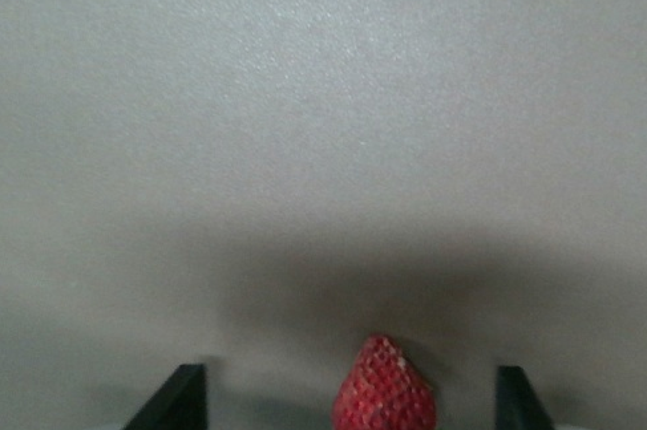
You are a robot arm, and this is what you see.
sideways move needed to align with the strawberry? No need to be exact. I'd say 1 centimetre right.
